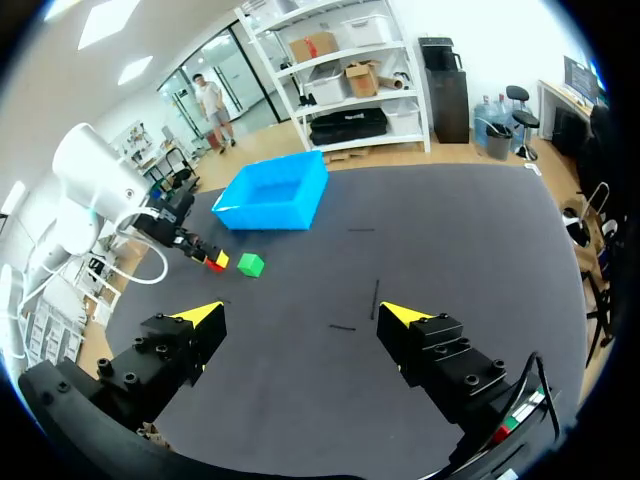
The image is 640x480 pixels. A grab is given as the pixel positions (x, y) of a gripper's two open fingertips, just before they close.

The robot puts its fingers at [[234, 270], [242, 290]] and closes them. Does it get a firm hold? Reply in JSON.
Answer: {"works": false, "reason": "misses"}

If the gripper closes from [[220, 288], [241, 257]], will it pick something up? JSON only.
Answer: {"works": false, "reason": "misses"}

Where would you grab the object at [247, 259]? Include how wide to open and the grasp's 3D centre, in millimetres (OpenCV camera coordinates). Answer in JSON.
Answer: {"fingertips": [[246, 282], [262, 255]], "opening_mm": 59, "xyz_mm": [-97, 63, 369]}

